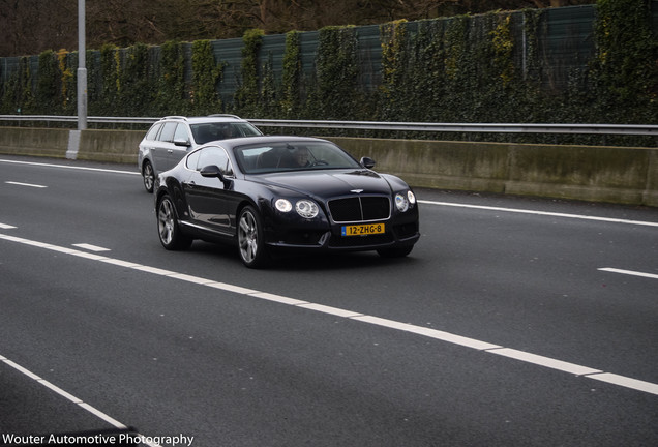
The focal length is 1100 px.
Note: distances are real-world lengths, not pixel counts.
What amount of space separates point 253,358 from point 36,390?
1.46m

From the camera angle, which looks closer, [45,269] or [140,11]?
[45,269]

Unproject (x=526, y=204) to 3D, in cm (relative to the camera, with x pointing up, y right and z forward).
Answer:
(31, 319, 1781)

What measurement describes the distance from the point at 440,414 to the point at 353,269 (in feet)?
17.9

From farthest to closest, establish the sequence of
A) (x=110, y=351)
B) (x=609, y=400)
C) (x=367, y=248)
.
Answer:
(x=367, y=248)
(x=110, y=351)
(x=609, y=400)

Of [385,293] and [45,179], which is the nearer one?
[385,293]

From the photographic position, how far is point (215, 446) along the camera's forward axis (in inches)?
211

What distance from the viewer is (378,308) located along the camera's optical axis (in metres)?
8.99

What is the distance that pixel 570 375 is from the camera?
6.62m

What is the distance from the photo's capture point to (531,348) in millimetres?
7379

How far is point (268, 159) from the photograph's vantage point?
12.4m

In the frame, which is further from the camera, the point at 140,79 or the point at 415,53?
the point at 140,79

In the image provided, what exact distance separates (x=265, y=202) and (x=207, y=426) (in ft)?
19.0

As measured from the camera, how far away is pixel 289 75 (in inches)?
1431

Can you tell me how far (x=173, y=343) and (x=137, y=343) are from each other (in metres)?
0.27

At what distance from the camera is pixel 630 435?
211 inches

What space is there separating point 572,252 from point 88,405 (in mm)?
7416

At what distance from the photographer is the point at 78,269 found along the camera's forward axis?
11820 millimetres

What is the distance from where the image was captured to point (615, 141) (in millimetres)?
25391

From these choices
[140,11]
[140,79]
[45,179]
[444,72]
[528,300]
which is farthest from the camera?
[140,11]

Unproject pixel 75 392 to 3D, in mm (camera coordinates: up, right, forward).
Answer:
(-993, -1491, 6465)

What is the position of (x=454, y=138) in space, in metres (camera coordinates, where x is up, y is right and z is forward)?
(2.25, 3.31, 28.97)

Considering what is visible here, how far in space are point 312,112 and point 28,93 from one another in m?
21.3
